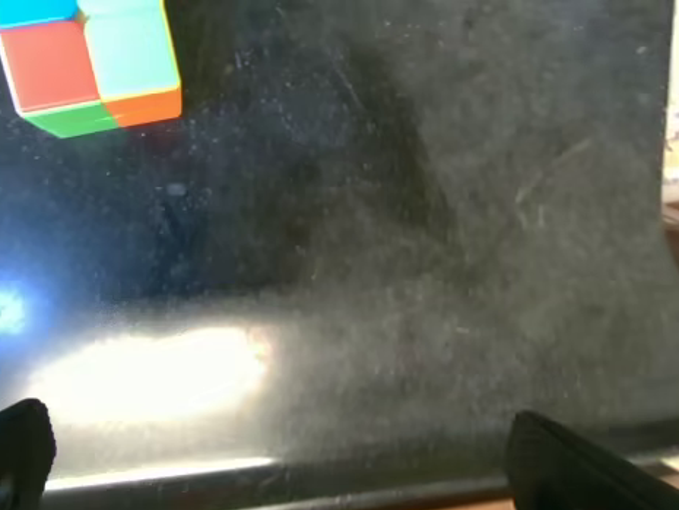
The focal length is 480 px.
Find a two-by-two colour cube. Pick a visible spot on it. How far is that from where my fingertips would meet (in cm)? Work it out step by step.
Where the fingertips would meet: at (280, 414), depth: about 9.9 cm
Two-by-two colour cube: at (85, 48), depth: about 14.1 cm
Forward = object depth - fingertip depth = 14.1 - 9.9 = 4.2 cm
Right of the fingertips: about -5.8 cm
Down from the fingertips: about -9.5 cm
Straight-line distance = sqrt(forward^2 + right^2 + down^2) = sqrt(4.2^2 + (-5.8)^2 + (-9.5)^2) = 11.9 cm
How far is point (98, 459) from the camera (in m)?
0.200
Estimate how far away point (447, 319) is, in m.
0.221
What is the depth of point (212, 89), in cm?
19.4
